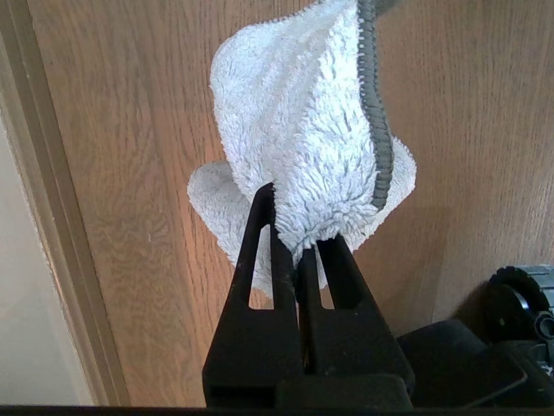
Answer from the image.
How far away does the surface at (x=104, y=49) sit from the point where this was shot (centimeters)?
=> 40.7 centimeters
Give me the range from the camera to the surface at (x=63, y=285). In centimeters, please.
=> 46.6 centimeters
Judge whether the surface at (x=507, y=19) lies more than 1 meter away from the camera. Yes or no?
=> no
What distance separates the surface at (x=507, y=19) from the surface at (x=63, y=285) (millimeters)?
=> 609 millimeters
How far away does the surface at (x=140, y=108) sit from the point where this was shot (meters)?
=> 0.434 meters
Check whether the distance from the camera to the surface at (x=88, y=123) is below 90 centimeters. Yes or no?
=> yes
